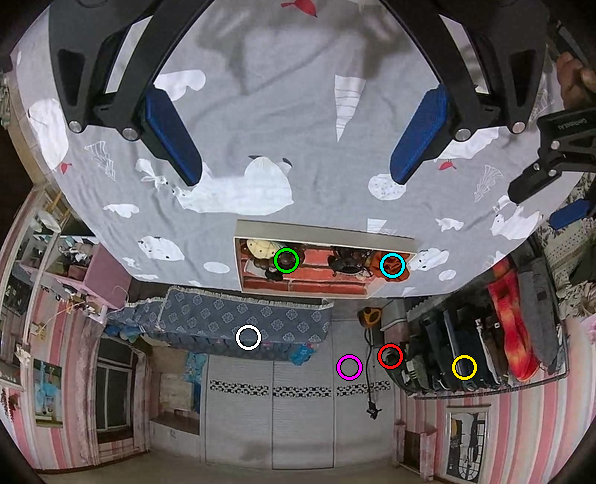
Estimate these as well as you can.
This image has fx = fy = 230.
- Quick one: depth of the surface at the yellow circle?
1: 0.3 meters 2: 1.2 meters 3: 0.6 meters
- 2
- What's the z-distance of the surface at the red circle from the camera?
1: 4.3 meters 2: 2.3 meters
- 2
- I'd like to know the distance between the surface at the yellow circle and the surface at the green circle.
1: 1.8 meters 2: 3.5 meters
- 1
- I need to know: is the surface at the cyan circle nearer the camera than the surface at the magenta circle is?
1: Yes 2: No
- 1
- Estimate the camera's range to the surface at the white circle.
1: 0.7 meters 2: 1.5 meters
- 2
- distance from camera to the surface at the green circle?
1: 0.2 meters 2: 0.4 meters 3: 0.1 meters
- 2
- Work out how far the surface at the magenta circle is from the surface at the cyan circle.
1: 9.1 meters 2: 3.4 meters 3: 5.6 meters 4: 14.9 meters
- 2
